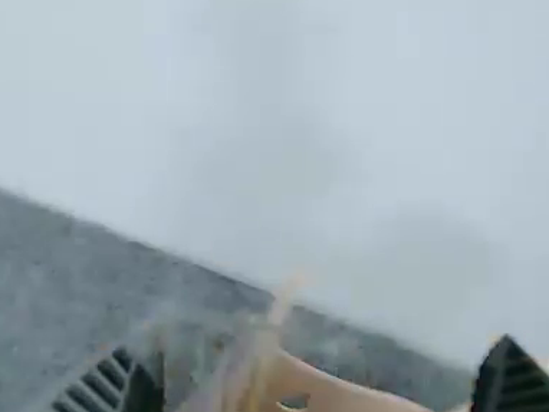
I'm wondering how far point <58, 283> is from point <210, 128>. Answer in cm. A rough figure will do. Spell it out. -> Thirteen centimetres
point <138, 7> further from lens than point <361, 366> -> No
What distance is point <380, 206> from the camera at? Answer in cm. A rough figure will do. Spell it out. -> Thirty-seven centimetres
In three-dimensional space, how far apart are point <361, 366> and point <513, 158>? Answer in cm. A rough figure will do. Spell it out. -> Eighteen centimetres
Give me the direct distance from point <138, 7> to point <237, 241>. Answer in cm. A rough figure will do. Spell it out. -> Sixteen centimetres
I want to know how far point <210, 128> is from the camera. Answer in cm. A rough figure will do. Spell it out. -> Thirty-three centimetres
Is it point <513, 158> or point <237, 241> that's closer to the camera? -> Point <513, 158>
